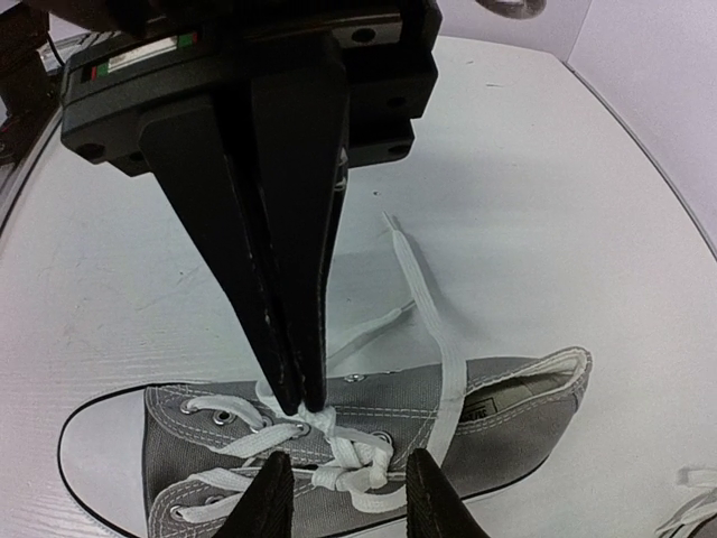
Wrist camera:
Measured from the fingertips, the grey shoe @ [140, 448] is one hundred one millimetres away.
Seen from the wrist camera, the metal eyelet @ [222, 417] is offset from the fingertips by fifty-five millimetres to the left.
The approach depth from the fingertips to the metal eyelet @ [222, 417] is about forty-three millimetres.
